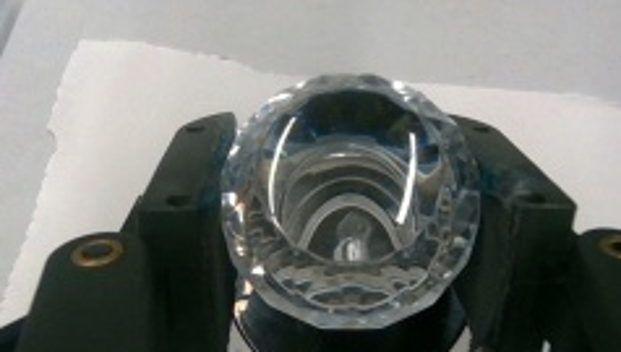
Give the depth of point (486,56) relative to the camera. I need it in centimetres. Around 15.0 cm
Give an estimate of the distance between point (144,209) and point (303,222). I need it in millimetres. Around 26 mm
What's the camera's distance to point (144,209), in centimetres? Around 7.9 cm
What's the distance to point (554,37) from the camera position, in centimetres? Around 15.0 cm
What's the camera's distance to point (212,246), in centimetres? Around 8.3 cm
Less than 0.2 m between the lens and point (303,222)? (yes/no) Yes
